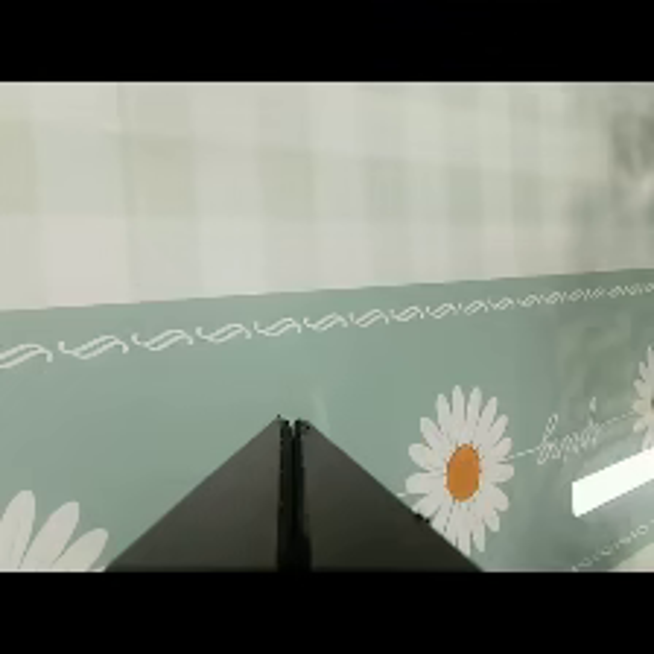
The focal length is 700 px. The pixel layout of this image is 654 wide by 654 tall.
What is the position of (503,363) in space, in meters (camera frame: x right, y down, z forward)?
(0.141, 0.018, 0.498)

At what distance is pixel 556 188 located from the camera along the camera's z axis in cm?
54.2

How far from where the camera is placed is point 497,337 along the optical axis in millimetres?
494

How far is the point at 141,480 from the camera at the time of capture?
321mm

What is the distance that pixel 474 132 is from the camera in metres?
0.478

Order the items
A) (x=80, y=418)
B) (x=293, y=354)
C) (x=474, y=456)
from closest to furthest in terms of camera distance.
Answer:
1. (x=80, y=418)
2. (x=293, y=354)
3. (x=474, y=456)

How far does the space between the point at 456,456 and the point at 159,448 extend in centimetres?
22.0

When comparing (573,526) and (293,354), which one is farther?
(573,526)

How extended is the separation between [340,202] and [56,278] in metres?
0.170

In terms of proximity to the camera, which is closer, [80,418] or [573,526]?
[80,418]

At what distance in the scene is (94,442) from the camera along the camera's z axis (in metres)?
0.307

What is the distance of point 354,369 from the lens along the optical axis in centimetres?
40.7

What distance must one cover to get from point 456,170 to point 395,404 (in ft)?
0.534

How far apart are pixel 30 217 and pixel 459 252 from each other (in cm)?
28.0

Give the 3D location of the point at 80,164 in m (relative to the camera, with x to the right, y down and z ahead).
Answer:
(-0.097, -0.075, 0.304)

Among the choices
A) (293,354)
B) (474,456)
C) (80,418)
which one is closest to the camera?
(80,418)

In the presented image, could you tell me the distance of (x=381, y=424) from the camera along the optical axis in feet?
1.379

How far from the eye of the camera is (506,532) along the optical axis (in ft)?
1.643

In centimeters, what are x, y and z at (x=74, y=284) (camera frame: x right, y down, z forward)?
(-9.9, -2.3, 30.2)

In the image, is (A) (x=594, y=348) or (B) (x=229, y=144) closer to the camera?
(B) (x=229, y=144)

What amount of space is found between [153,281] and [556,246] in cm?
34.4

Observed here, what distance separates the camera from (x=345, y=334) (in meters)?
0.403
